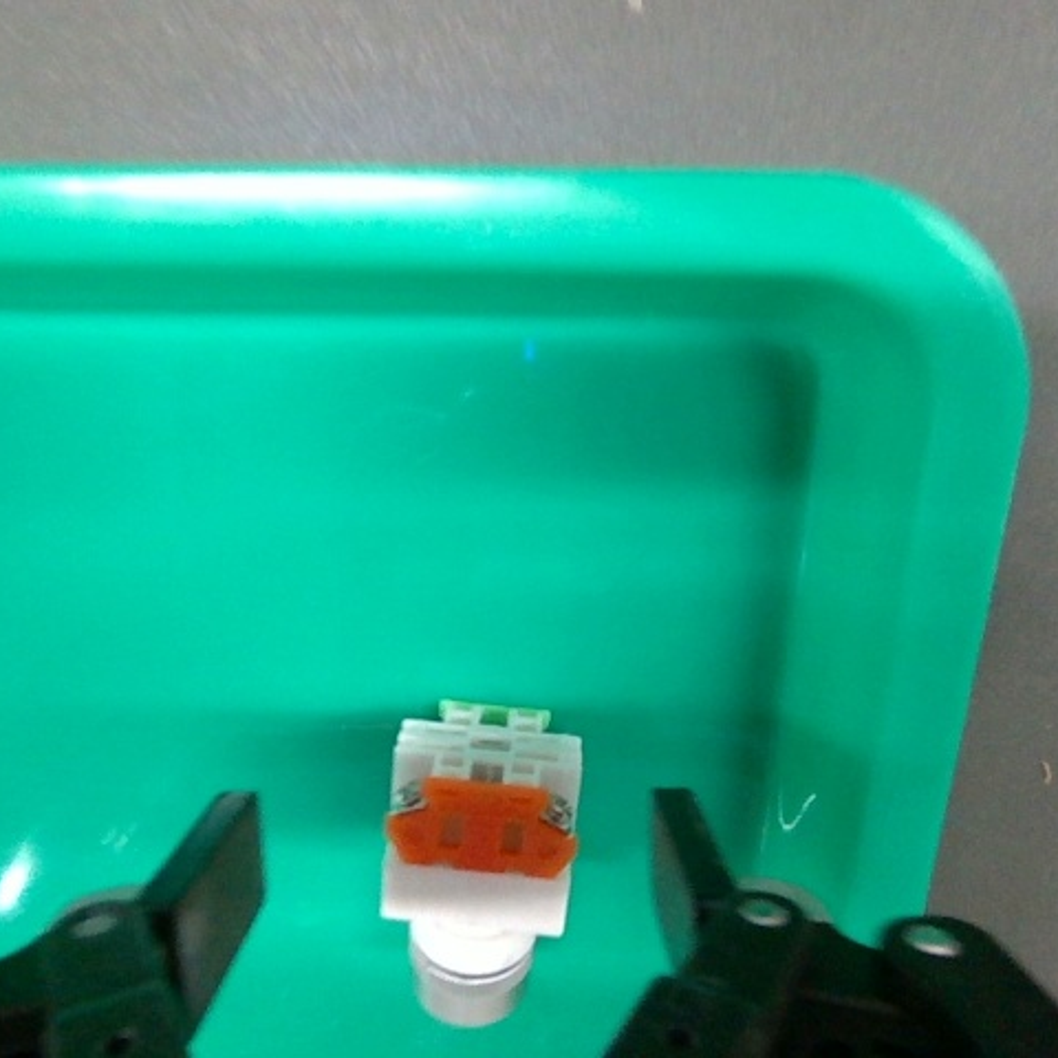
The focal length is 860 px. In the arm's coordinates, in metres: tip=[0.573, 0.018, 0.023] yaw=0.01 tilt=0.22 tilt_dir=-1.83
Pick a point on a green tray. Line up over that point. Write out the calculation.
Green tray: at (203, 472)
Going straight down, the gripper lands at: (458, 858)
Gap right in the image ≈ -0.052 m
Gap up in the image ≈ 0.071 m
Image right, in the arm's axes = (cos(yaw), sin(yaw)) = (cos(0.01), sin(0.01)) = (1.000, 0.010)
Image up, in the arm's axes = (-sin(yaw), cos(yaw)) = (-0.010, 1.000)
Move = gap right * image right + gap up * image up = -0.052 * (1.000, 0.010) + 0.071 * (-0.010, 1.000) = (-0.053, 0.070) m
Goal = tip + move = (0.573, 0.018) + (-0.053, 0.070) = (0.520, 0.088) m
Length of the move = sqrt((-0.053)^2 + 0.070^2) = 0.088 m
Lined up already (within 0.02 m)? 0.088 >= 0.02, so no
